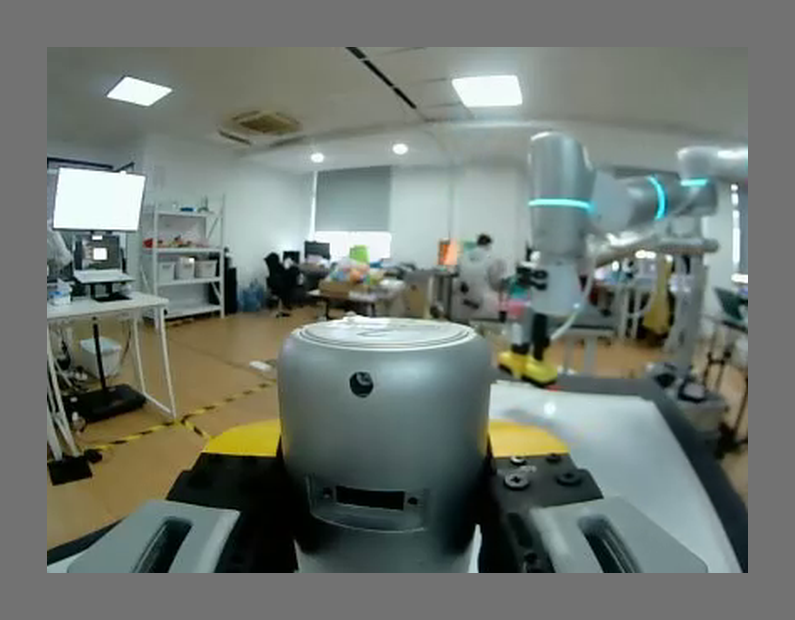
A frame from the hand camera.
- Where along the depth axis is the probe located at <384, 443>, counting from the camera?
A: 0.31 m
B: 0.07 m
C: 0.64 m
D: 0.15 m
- B
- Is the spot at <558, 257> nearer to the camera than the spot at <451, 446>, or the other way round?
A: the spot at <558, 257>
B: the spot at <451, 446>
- B
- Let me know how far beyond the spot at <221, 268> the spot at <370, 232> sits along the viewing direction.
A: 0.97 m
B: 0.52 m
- A
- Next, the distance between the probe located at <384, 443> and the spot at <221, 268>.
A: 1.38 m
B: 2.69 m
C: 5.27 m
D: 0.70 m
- C
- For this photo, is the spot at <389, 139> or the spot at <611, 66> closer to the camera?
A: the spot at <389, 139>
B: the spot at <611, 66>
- B
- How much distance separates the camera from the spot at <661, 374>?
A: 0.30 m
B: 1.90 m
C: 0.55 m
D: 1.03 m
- B
